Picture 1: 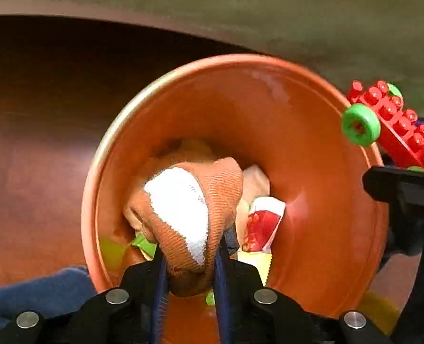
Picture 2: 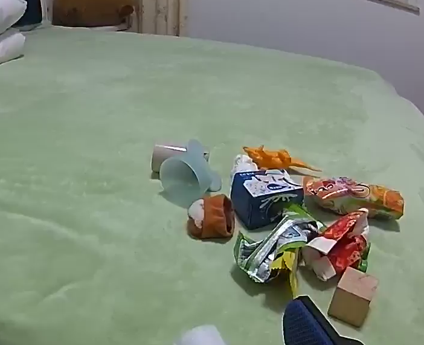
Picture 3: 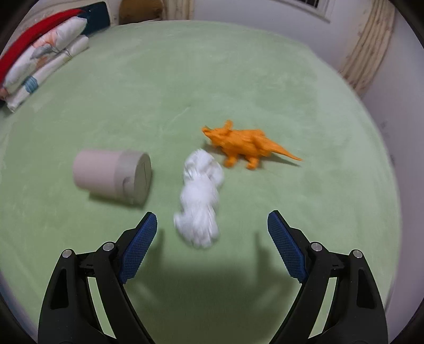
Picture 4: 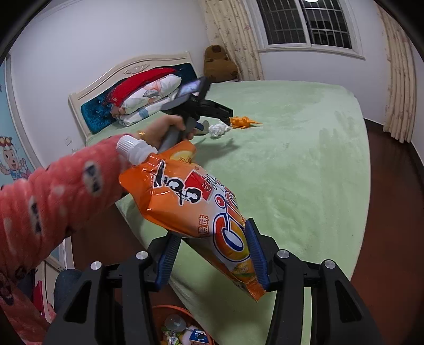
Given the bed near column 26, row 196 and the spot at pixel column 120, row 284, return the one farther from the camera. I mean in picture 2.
the bed near column 26, row 196
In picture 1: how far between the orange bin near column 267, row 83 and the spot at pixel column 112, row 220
approximately 15.8 cm
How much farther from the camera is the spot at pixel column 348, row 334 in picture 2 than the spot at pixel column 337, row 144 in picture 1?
4.9 cm
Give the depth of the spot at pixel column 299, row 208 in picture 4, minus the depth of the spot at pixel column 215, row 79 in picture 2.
-85.6 cm
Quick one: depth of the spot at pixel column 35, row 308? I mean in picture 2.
approximately 28.2 cm
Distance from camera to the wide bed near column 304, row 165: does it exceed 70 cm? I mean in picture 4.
no
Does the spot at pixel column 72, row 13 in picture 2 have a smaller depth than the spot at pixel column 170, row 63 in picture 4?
no
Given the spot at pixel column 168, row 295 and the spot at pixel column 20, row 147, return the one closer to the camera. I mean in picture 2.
the spot at pixel column 168, row 295
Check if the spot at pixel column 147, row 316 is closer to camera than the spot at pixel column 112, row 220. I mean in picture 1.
yes
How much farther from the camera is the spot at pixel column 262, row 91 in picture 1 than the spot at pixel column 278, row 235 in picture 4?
3.2 cm
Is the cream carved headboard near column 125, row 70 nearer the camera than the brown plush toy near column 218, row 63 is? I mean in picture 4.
yes
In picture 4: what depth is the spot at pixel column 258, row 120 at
approximately 52.2 cm
